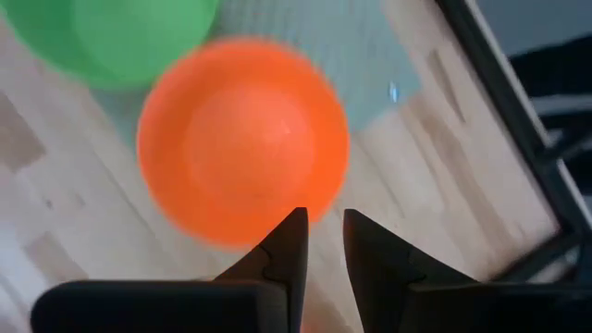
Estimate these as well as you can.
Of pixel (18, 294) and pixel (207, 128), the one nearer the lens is pixel (207, 128).
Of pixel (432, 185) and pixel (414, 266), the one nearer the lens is pixel (414, 266).
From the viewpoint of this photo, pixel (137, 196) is 35.4 cm away.
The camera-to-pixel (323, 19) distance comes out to 36.0 cm.
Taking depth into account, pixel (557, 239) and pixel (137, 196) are 52.5 cm apart.
